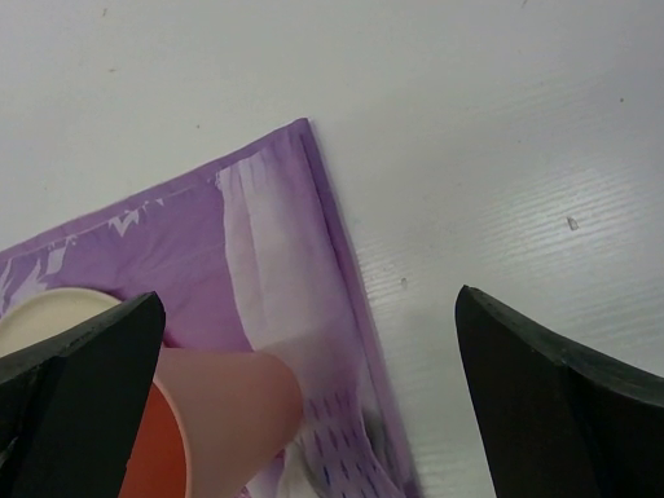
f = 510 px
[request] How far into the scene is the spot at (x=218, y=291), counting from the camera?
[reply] ~31.6 cm
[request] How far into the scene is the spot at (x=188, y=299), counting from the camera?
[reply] ~32.3 cm
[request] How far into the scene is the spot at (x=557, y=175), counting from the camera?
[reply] ~26.3 cm
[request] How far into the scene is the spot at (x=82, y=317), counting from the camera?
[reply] ~34.7 cm
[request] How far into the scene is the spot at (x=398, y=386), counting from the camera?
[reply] ~27.9 cm
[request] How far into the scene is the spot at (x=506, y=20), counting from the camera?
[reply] ~28.1 cm
